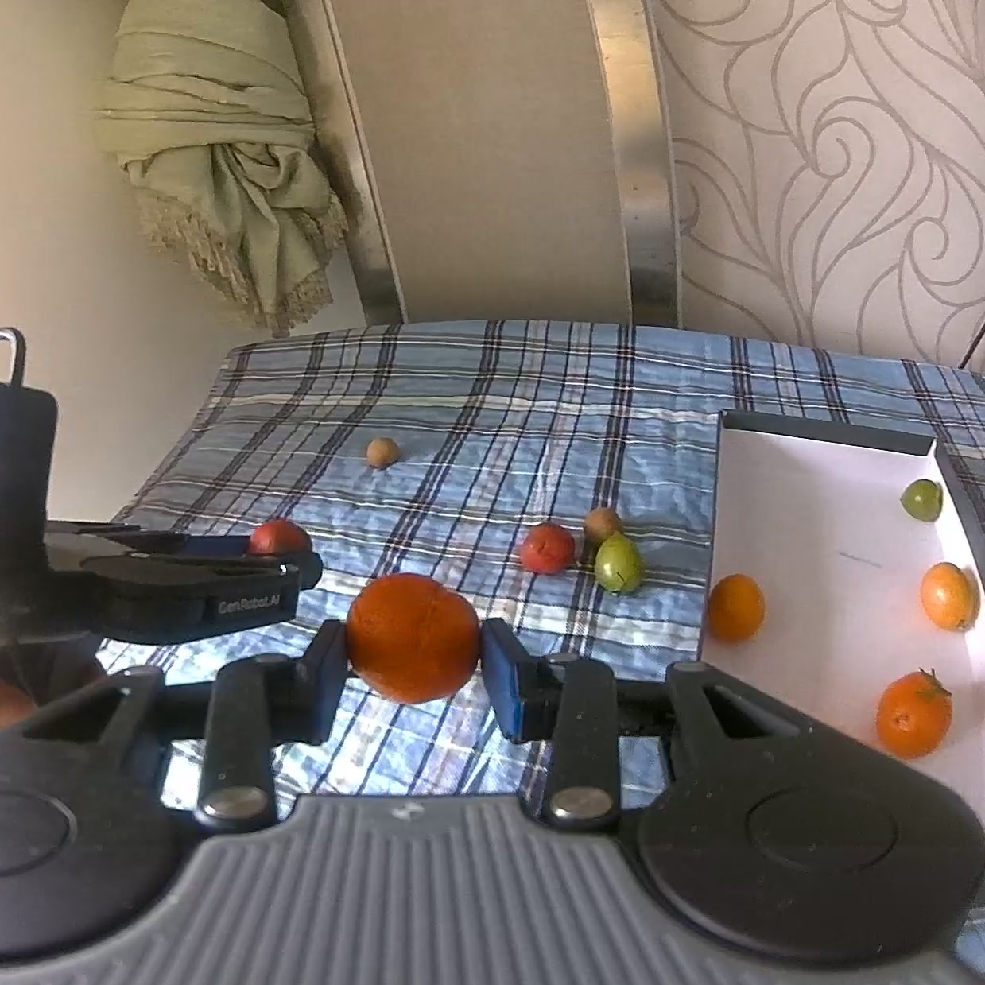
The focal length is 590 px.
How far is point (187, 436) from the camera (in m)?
0.613
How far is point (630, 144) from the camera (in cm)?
48.0
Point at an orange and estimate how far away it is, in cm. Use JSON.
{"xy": [413, 649], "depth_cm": 12.1}
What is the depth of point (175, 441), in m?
0.666
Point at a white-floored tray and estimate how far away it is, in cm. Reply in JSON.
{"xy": [831, 573], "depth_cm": 27.3}
